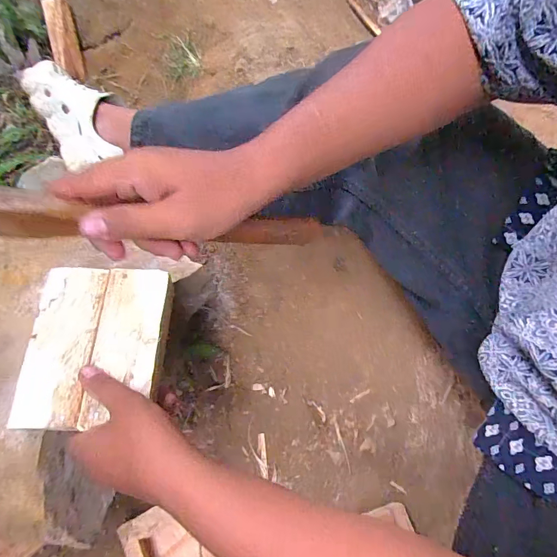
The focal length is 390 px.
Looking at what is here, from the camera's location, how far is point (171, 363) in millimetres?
566

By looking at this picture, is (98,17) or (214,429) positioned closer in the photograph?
(214,429)

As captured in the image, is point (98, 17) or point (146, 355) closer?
point (146, 355)

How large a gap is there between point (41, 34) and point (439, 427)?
984 mm

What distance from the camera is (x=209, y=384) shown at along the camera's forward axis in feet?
1.868

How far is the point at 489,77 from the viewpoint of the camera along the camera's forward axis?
28.0cm

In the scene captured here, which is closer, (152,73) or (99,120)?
(99,120)

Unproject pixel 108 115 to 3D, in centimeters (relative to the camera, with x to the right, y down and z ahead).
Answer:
(-25.6, -24.4, 59.0)

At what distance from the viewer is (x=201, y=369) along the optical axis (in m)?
0.573

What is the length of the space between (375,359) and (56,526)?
17.87 inches

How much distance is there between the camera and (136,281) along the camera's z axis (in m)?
0.412

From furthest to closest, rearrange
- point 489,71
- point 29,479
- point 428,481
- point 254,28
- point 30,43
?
point 30,43 → point 254,28 → point 428,481 → point 29,479 → point 489,71

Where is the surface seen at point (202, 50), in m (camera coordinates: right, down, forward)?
(-0.132, -0.399, 0.684)

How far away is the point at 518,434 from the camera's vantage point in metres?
0.316

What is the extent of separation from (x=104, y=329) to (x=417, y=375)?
0.462m

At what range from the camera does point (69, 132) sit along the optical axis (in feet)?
1.917

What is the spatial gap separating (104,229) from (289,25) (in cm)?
65.3

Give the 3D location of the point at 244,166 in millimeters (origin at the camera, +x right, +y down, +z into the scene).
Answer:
(-23, -76, 264)

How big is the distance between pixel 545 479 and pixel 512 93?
0.286m

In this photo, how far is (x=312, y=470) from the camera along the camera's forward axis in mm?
537

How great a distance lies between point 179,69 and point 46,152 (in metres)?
0.273

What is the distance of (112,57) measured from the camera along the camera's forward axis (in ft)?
2.497

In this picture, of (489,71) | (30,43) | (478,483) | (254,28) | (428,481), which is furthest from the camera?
(30,43)
